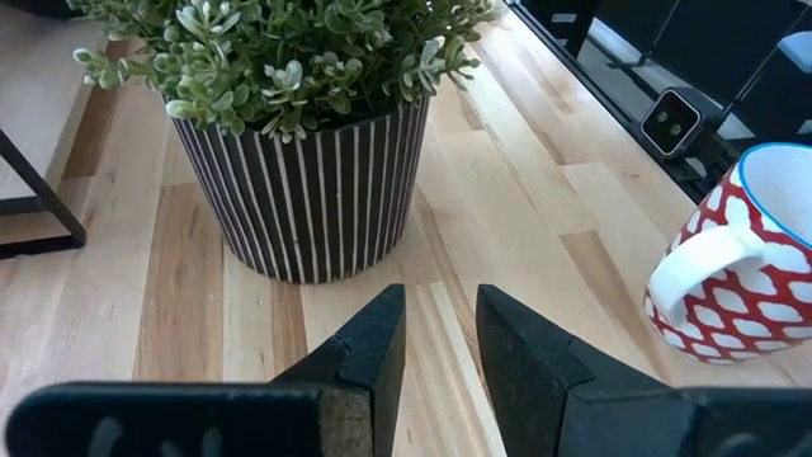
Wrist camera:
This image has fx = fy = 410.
With 12 o'clock as straight ahead, which is closer to the direction of the red-and-white patterned mug for a viewer in front of the camera looking back at it: 9 o'clock or 3 o'clock?
Answer: 9 o'clock
If this photo were flipped horizontally, which side would the red-and-white patterned mug be on, left or right?
Answer: left
If the gripper sweeps from the far right of the camera view to the far left, does it pass the plant after or before passing its current position?
Answer: after
Zoomed in at the top of this image and scrolling down, which of the red-and-white patterned mug or the plant comes into view first?
Answer: the plant
